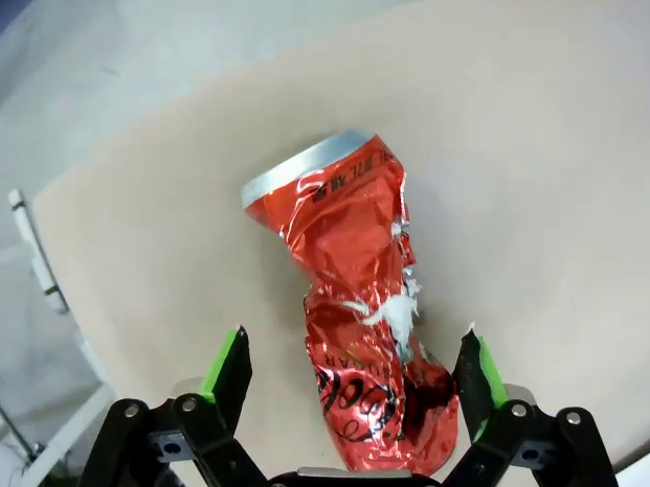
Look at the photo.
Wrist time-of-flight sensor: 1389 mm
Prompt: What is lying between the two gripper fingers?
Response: A crushed red can

Prompt: Give me the depth of point column 476, row 246. (in m) Return JSON.
Response: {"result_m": 0.155}

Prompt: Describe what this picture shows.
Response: A black gripper with green-edged fingers is positioned around a crumpled red drink can lying on a plain, light-coloured surface.

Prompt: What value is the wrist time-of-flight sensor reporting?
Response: 1389 mm

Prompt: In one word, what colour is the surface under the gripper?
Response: Beige

